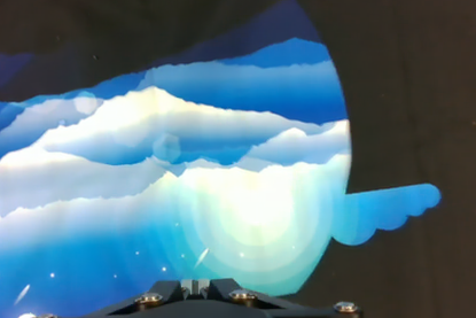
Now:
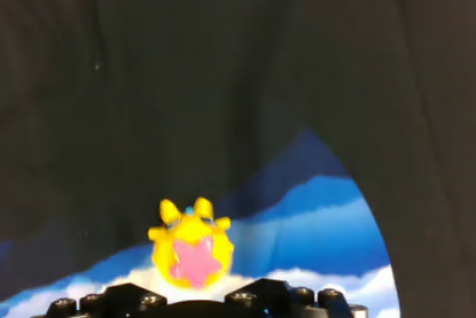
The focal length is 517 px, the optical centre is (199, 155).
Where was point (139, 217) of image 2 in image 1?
[138, 52]
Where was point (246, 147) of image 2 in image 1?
[237, 3]
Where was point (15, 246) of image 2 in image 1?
[35, 59]
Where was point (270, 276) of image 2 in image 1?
[243, 113]
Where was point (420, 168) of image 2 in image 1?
[382, 40]
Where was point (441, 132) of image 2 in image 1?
[404, 13]
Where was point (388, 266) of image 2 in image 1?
[345, 119]
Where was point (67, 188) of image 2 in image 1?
[83, 17]
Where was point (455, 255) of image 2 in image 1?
[403, 118]
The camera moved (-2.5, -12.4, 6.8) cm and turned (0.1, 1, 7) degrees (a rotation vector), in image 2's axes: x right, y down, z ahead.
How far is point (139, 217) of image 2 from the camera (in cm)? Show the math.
Same point in image 1: (138, 52)
Lens distortion: small
Corrected for the turn = (138, 52) rotated by (-0.1, -1, -7) degrees = (117, 61)
Shift in y = 61 - 217 = -156 px
Pixels from centre = 61 - 155 = -94 px
Depth = (focal length * move down - pixels from centre * move ahead) / shift = (517 * (-12.4) - (-94) * 6.8) / (-156) = (-6410.8 - (-639.2)) / (-156) = -5771.6 / (-156) = 37.0 cm
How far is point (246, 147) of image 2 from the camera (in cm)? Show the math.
Same point in image 1: (237, 3)
Lens distortion: small
Corrected for the turn = (237, 3) rotated by (-0.1, -1, -7) degrees = (209, 1)
Shift in y = 1 - 147 = -146 px
Pixels from centre = 1 - 155 = -154 px
Depth = (focal length * move down - pixels from centre * move ahead) / shift = (517 * (-12.4) - (-154) * 6.8) / (-146) = (-6410.8 - (-1047.2)) / (-146) = -5363.6 / (-146) = 36.7 cm
